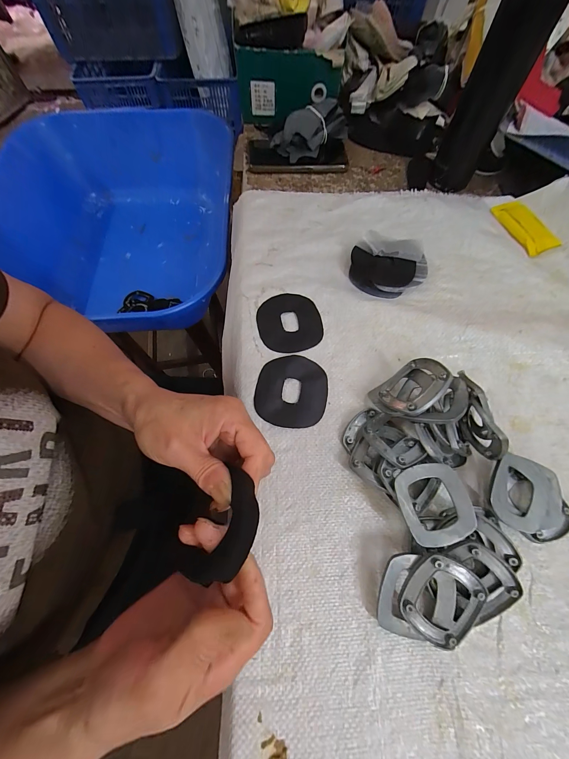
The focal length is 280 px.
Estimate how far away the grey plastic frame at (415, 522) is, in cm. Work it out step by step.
Edge pixels: (418, 464), (450, 545)
True span: about 7.2 cm
Apparent span = sqrt((450 - 418)^2 + (545 - 464)^2) = 87 px
Depth = focal length * true span / apparent span = 280 * 7.2 / 87 = 23.2 cm
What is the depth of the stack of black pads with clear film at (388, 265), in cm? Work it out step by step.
Edge pixels: (348, 270), (428, 270)
True span: about 10.3 cm
Apparent span = 428 - 348 = 80 px
Depth = focal length * true span / apparent span = 280 * 10.3 / 80 = 36.0 cm
